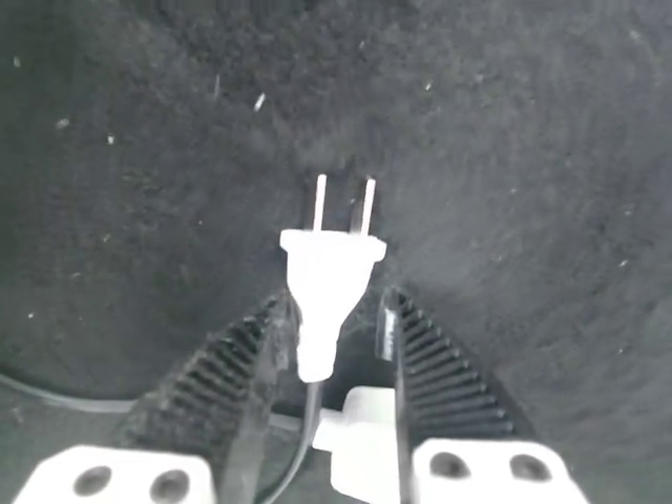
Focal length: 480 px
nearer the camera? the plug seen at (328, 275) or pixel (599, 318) Pretty sure it's the plug seen at (328, 275).
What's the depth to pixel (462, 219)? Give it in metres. I'd say 0.121 metres.
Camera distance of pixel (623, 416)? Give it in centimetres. 14.6 centimetres.
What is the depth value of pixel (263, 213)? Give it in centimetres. That's 12.0 centimetres.
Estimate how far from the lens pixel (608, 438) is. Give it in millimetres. Depth: 150 millimetres.
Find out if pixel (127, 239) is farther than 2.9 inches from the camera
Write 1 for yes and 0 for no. 1
